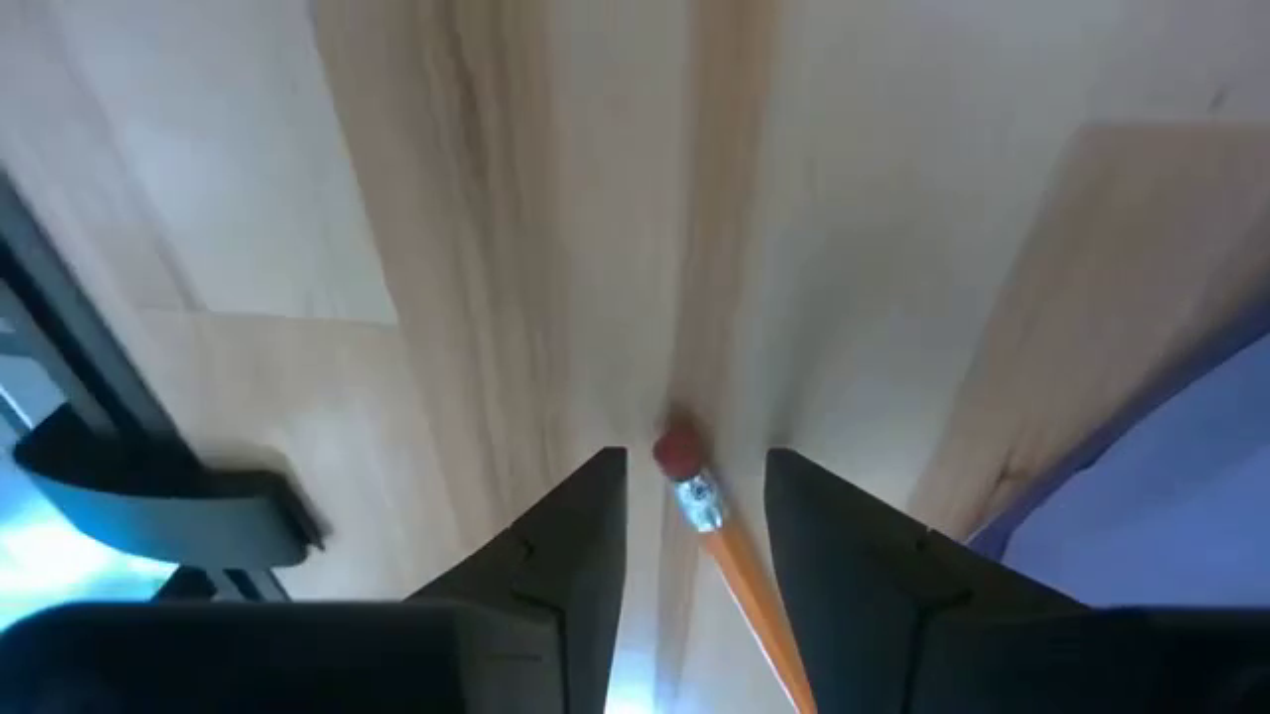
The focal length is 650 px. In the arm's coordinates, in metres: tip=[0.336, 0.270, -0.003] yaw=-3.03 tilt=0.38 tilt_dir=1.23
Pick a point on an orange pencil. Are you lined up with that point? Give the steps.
Orange pencil: at (681, 447)
Spot straight below the gripper: (699, 470)
Gap right in the image ≈ -0.004 m
Gap up in the image ≈ 0.003 m
Image right, in the arm's axes = (cos(yaw), sin(yaw)) = (cos(-3.03), sin(-3.03)) = (-0.994, -0.111)
Image up, in the arm's axes = (-sin(yaw), cos(yaw)) = (0.111, -0.994)
Move = gap right × image right + gap up × image up = -0.004 × (-0.994, -0.111) + 0.003 × (0.111, -0.994) = (0.004, -0.003) m
New position = tip + move = (0.336, 0.270) + (0.004, -0.003) = (0.340, 0.267) m
Length of the move = √(0.004² + (-0.003)²) = 0.005 m
Lined up (within 0.02 m)? 0.005 < 0.02, so yes
